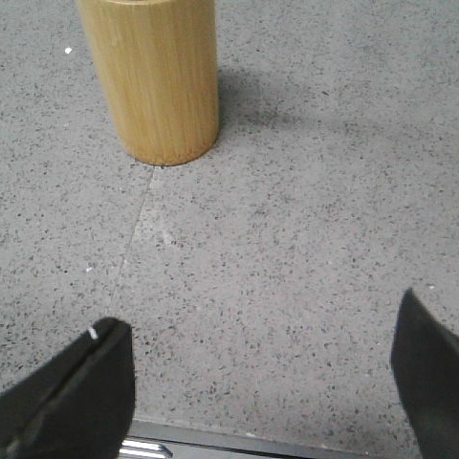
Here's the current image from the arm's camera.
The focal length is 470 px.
For the tool tip to get to the bamboo cylinder, move it 6.0 centimeters left, 6.8 centimeters up and 18.7 centimeters forward.
